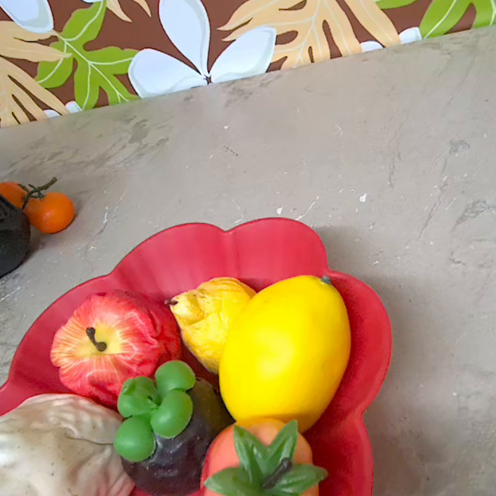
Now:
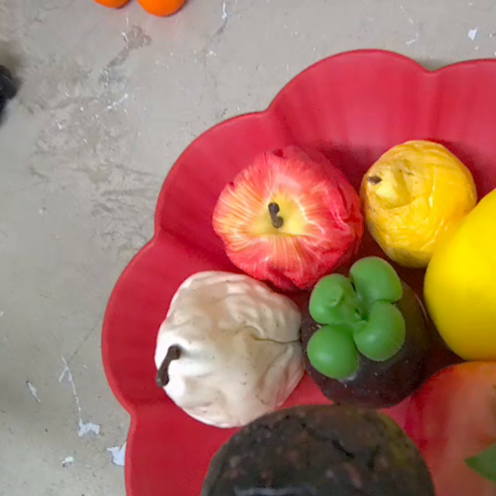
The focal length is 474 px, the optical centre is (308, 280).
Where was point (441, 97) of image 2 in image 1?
[237, 248]
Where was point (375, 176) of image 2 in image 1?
[173, 300]
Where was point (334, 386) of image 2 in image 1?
[140, 471]
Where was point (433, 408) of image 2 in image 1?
[204, 463]
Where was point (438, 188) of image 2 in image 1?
[227, 306]
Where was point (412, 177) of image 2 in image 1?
[205, 299]
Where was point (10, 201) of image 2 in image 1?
out of view
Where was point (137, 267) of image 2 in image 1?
out of view
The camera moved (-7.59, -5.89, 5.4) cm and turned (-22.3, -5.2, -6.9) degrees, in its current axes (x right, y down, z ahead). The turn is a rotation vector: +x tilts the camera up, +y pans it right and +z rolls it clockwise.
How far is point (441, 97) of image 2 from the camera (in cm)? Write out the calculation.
Match in image 1: (237, 248)
Lens distortion: small, but non-square pixels can throw off triangulation
Estimated depth: about 23.5 cm
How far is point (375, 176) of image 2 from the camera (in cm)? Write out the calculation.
Match in image 1: (173, 300)
Lens distortion: small, but non-square pixels can throw off triangulation
Estimated depth: about 20.5 cm
